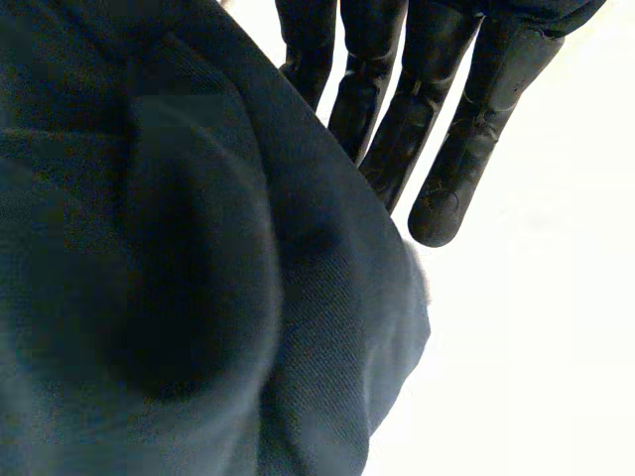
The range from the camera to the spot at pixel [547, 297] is 18.4 inches.
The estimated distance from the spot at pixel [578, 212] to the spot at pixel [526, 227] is 2.3 inches.
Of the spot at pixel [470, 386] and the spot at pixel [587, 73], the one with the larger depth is the spot at pixel [587, 73].
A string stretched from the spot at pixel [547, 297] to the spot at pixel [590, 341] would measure 2.5 inches.
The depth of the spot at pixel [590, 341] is 17.4 inches.
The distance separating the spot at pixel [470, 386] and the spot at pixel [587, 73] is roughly 15.6 inches.
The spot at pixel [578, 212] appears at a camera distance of 18.0 inches.
